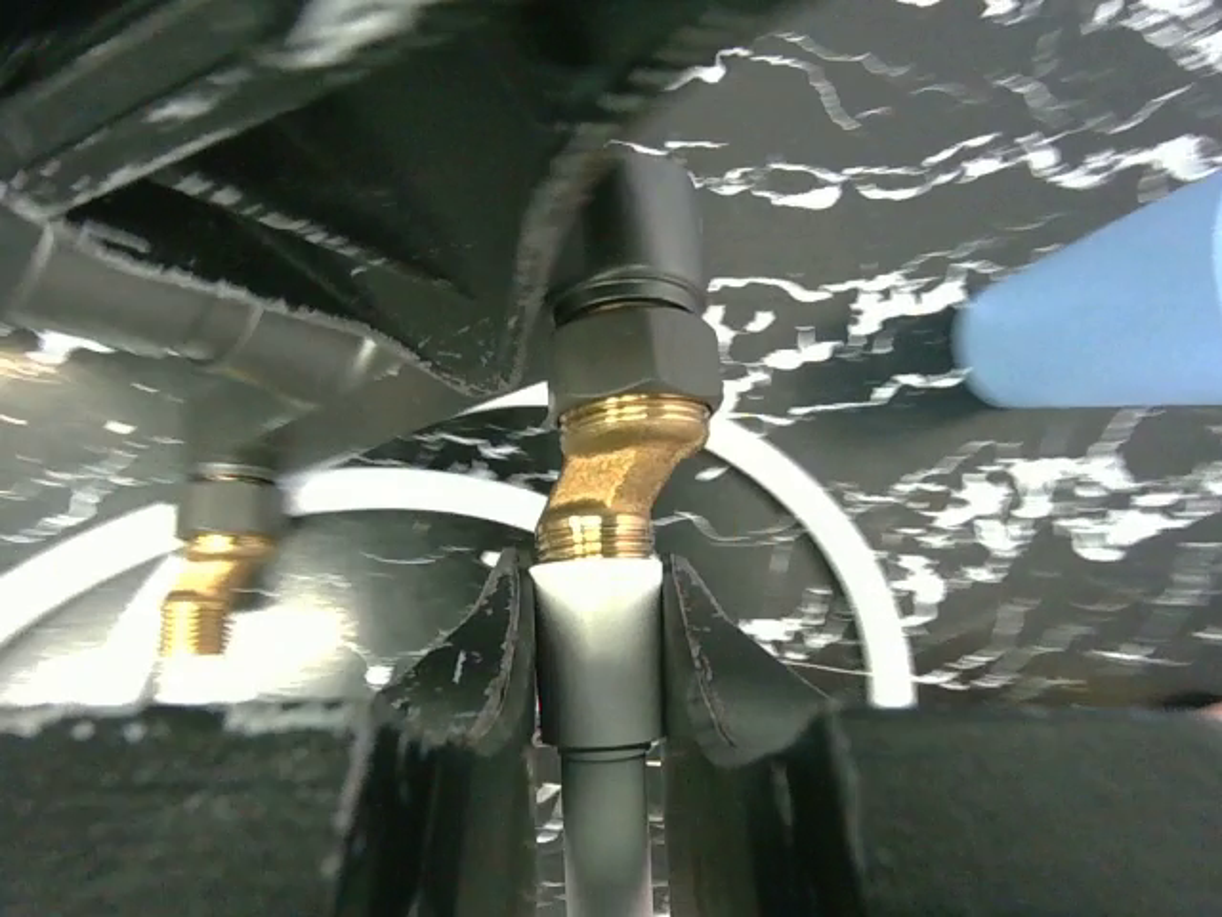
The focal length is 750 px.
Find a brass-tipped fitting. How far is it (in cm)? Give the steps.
Location: (621, 444)
Endpoints: (606, 556), (640, 396)
Size in pixels = sqrt((640 - 606)^2 + (556 - 396)^2) = 164 px
Physical size ≈ 2.6 cm
Distance from the camera = focal length * physical size / size in pixels = 750 * 2.6 / 164 = 11.9 cm
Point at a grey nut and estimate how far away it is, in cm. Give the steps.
Location: (642, 348)
Endpoints: (553, 361), (719, 355)
Size in pixels = sqrt((719 - 553)^2 + (361 - 355)^2) = 166 px
Physical size ≈ 2.7 cm
Distance from the camera = focal length * physical size / size in pixels = 750 * 2.7 / 166 = 12.2 cm
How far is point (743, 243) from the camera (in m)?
0.320
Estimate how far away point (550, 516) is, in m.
0.122
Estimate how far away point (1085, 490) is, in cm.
37.5
